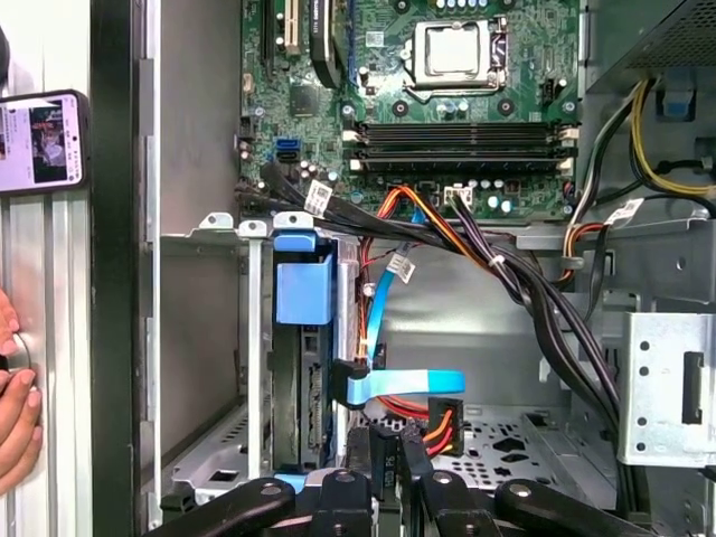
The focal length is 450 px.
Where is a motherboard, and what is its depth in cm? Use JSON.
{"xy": [443, 97], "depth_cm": 31.7}
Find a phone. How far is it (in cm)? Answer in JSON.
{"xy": [43, 125], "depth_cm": 35.3}
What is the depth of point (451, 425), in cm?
19.0
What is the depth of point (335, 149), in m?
0.33
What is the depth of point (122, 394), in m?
0.18
